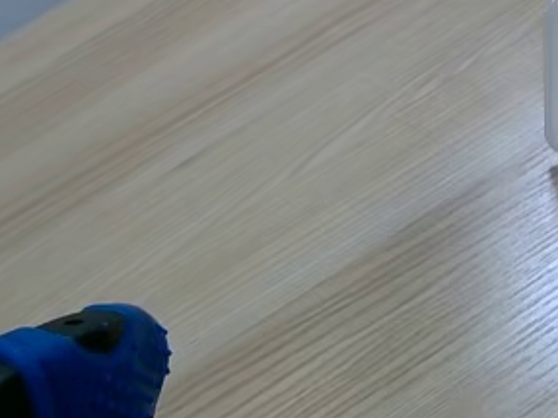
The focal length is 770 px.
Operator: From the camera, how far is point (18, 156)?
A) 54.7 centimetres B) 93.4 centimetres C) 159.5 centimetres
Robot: A
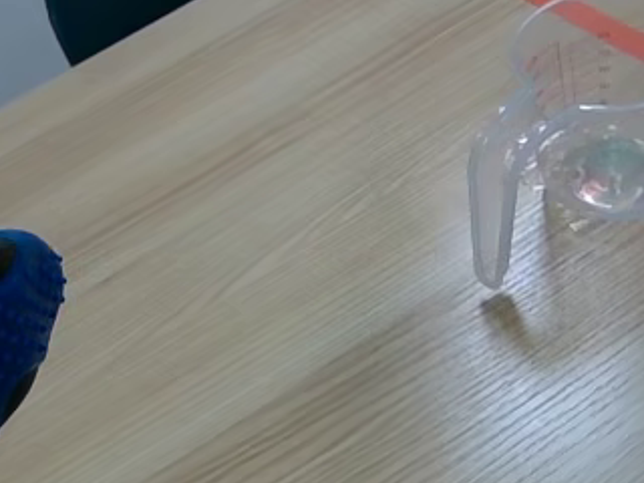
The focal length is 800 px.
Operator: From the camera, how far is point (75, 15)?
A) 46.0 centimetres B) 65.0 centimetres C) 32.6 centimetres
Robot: B
